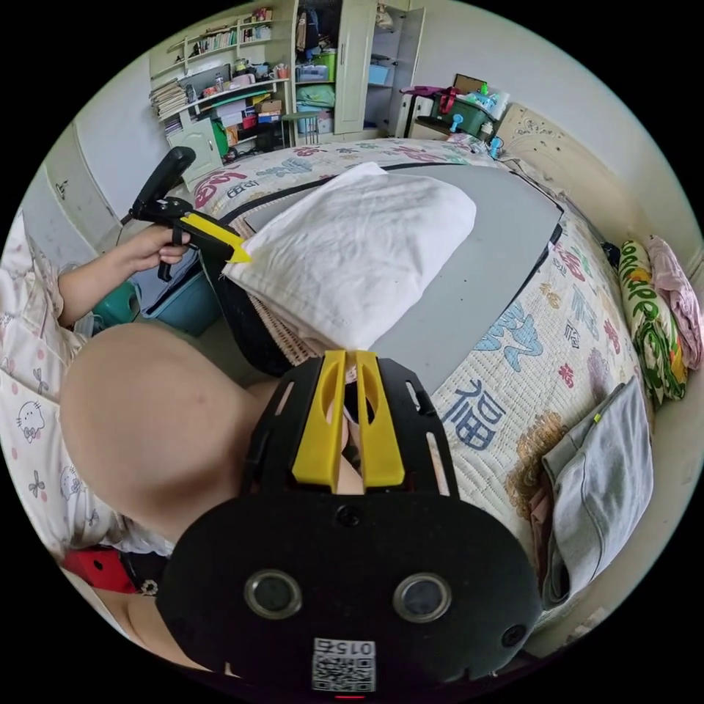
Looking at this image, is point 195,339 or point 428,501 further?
point 195,339

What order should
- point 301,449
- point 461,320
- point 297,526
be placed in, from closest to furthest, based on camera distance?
point 297,526 < point 301,449 < point 461,320

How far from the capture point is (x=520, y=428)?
0.961 ft

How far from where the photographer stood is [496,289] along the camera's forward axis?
375 millimetres

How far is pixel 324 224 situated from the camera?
0.31 m

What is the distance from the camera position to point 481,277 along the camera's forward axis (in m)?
0.38

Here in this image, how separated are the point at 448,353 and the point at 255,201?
645 millimetres

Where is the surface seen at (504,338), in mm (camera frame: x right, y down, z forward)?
(307, -41, 356)

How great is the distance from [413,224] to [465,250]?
0.660 ft

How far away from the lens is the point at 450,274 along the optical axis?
0.38 meters

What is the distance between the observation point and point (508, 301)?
14.53 inches

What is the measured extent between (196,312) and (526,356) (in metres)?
1.29

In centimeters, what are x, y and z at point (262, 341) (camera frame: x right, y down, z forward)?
(-14.7, -2.8, 31.3)

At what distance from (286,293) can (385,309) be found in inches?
5.67

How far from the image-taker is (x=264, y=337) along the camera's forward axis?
314mm

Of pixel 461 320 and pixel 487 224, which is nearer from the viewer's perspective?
pixel 461 320

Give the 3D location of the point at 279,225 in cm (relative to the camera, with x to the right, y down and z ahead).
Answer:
(-14.3, -25.5, 33.5)

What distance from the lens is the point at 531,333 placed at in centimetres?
36.9

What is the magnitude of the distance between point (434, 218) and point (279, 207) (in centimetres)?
39.6

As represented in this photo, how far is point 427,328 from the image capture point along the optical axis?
0.33m

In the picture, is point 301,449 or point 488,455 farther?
point 488,455

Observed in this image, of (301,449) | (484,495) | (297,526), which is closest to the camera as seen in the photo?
(297,526)

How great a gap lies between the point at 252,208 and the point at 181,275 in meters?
0.51
